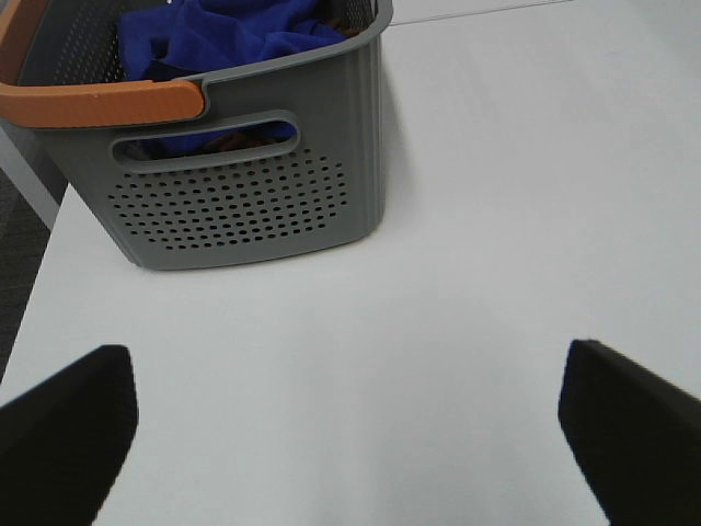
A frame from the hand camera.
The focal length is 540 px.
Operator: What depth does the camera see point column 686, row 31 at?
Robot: 62.6 centimeters.
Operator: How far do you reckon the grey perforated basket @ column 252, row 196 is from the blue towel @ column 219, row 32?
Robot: 23.3 centimeters.
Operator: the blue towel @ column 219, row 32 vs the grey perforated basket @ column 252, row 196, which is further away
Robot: The blue towel.
